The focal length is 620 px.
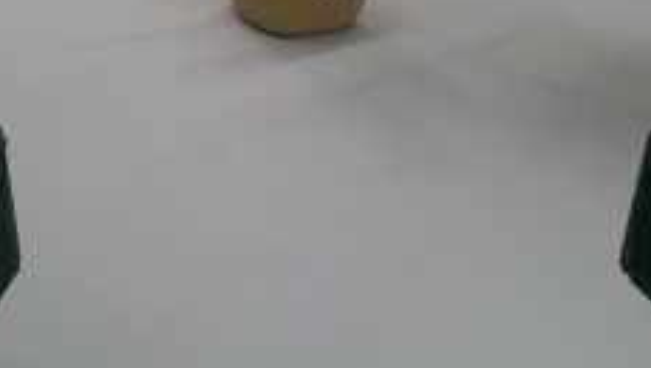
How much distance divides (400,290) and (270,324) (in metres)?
0.05

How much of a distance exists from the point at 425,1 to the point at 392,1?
2.8 cm

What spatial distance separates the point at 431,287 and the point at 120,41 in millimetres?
209

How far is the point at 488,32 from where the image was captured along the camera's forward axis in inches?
16.54

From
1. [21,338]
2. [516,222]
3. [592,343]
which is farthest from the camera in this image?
[516,222]

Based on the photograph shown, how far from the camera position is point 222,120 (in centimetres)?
27.6

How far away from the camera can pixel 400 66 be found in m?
0.35

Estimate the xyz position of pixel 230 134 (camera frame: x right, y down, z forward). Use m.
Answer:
(-0.043, -0.022, 0.269)

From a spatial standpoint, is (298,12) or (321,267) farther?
(298,12)

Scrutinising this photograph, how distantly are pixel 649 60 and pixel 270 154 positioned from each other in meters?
0.30

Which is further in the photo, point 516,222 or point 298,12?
point 298,12

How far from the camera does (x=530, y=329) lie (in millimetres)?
215

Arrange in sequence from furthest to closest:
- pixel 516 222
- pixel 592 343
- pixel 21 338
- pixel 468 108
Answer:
pixel 468 108 > pixel 516 222 > pixel 592 343 > pixel 21 338

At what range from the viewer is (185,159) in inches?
9.77

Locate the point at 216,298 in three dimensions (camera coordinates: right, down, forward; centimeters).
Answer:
(-3.5, 3.6, 19.6)

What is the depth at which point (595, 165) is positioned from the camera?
0.31 meters

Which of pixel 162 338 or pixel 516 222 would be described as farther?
pixel 516 222

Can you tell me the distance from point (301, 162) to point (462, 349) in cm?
10.1

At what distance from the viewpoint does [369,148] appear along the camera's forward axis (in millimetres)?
281

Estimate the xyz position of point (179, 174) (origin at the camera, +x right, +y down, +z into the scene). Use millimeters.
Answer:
(-58, -4, 240)

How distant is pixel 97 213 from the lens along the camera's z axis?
214 millimetres

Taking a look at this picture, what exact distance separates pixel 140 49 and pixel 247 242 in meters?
0.15

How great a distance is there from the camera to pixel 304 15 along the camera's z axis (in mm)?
348
